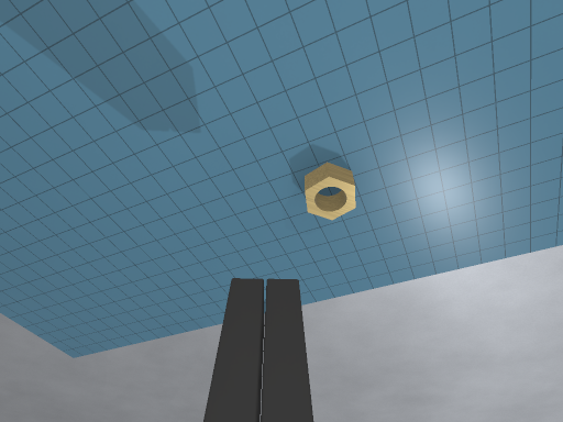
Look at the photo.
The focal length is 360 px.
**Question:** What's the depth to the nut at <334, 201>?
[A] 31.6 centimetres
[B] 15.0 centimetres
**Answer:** B

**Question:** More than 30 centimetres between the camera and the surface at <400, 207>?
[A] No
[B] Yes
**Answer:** A

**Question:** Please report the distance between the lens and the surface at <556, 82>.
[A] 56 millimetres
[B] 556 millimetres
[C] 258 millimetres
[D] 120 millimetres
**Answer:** D

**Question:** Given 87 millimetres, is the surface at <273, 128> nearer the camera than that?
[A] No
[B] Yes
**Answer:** A

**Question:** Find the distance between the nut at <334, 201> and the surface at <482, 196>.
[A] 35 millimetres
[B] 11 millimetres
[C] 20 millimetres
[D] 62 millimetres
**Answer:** D

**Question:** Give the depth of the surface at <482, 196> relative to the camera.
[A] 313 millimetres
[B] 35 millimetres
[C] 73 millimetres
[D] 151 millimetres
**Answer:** D

